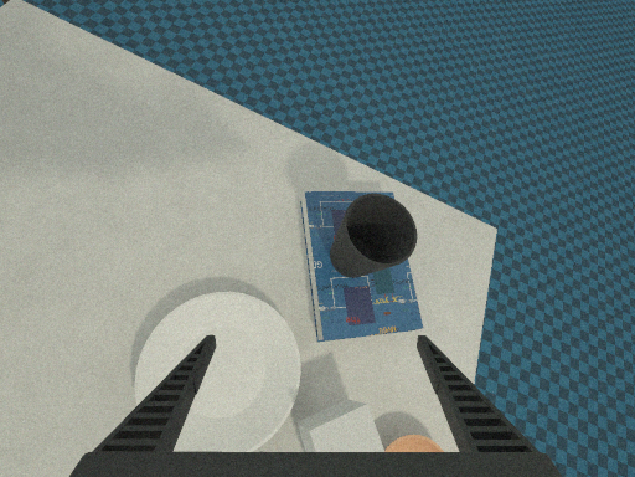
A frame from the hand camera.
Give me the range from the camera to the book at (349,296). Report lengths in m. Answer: 0.390 meters.
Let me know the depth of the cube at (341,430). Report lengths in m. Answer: 0.309 meters.
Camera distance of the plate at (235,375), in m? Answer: 0.354 meters.
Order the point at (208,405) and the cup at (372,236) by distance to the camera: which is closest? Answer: The point at (208,405).
